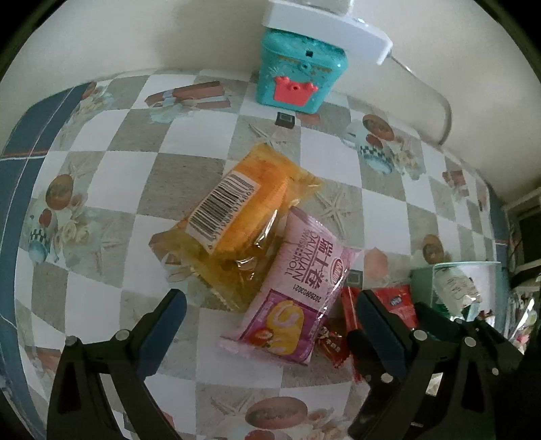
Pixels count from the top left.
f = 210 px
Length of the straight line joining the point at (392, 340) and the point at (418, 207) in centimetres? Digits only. 21
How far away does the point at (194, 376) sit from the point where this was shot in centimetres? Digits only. 12
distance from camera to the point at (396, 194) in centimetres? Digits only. 20
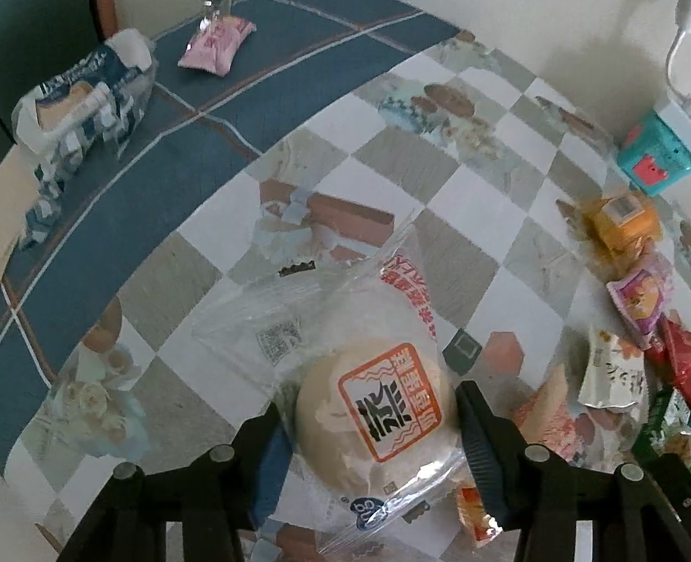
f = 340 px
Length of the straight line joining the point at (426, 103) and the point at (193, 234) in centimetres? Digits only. 23
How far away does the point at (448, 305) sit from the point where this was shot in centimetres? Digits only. 20
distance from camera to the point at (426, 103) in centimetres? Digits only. 28
